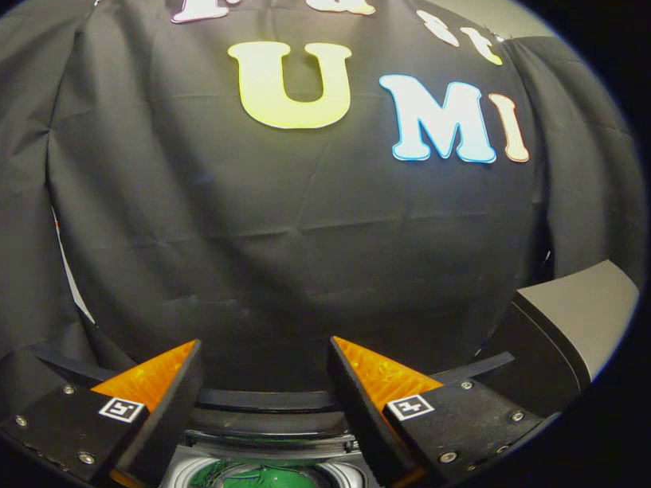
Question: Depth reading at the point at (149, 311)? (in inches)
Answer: About 20.3 inches.

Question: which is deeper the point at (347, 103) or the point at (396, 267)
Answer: The point at (396, 267).

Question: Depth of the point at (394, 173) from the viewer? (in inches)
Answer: About 25.5 inches.

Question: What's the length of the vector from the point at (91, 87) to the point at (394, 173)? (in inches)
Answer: About 32.0 inches.

